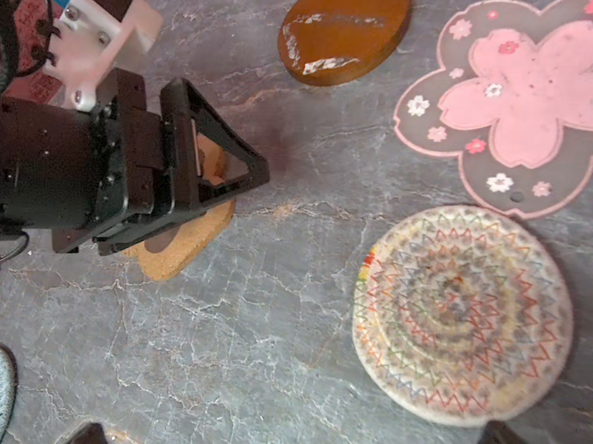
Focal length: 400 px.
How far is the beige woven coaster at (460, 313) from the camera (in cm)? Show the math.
True size ≈ 10.6 cm
Opposite edges: (385, 393), (539, 240)
Apparent size = √((539 − 385)² + (393 − 240)²) = 217 px
Depth = focal length × true size ÷ apparent size = 400 × 10.6 ÷ 217 = 19.5 cm
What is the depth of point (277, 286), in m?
0.26
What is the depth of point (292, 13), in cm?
35.1
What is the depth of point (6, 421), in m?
0.31
